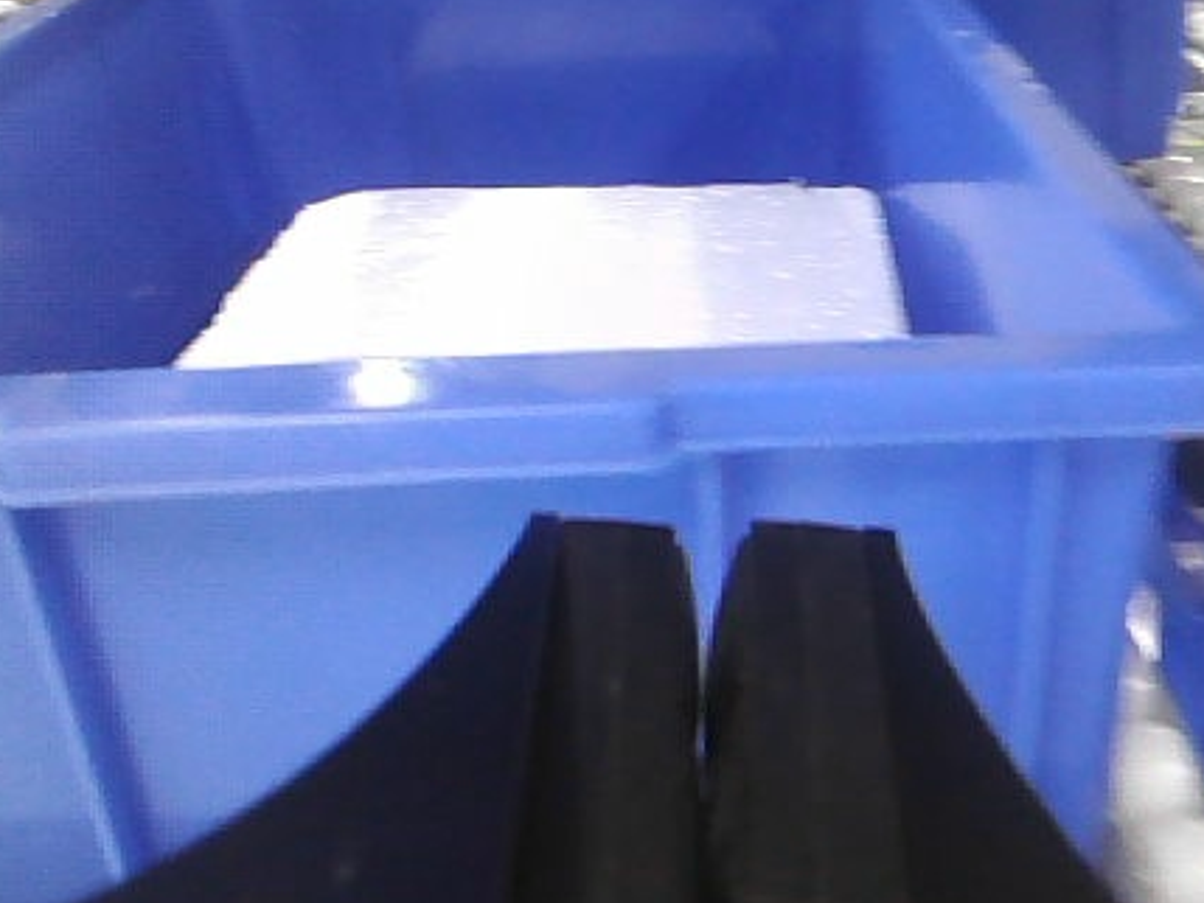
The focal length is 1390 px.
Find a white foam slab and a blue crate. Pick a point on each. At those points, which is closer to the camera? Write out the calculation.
White foam slab: at (562, 265), depth ~ 52.8 cm
Blue crate: at (506, 464), depth ~ 24.8 cm
Comparison: 24.8 < 52.8
Closer to the camera: blue crate
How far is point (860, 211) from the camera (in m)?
0.55
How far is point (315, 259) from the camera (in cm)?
54.2
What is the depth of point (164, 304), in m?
0.58
